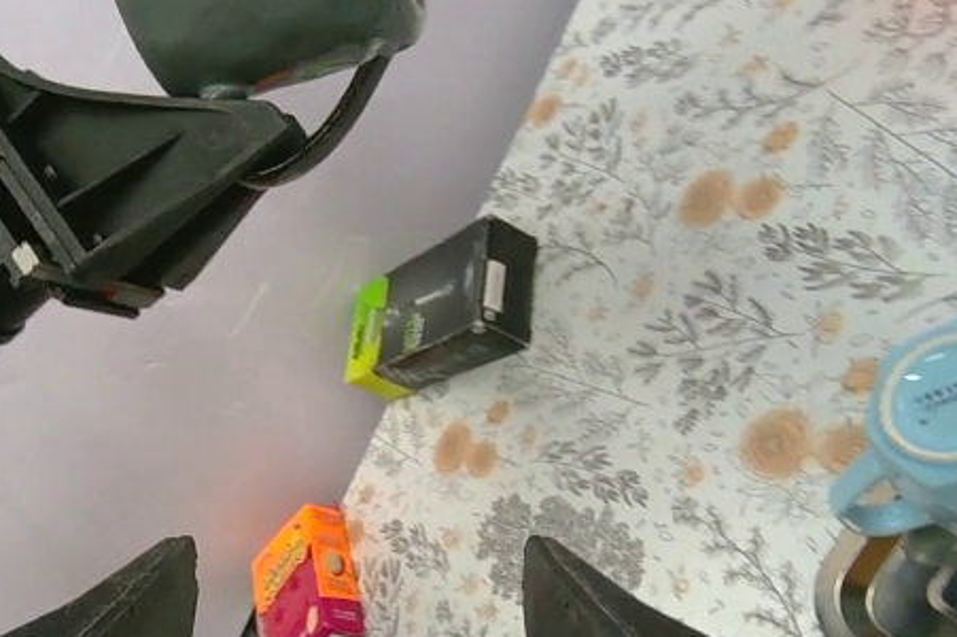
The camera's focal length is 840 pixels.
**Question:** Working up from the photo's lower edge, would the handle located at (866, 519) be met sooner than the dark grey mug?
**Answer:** yes

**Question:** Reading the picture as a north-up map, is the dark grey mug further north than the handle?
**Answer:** yes

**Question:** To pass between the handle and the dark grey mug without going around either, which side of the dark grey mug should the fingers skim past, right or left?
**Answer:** right

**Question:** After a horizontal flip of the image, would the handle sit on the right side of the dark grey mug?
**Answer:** no

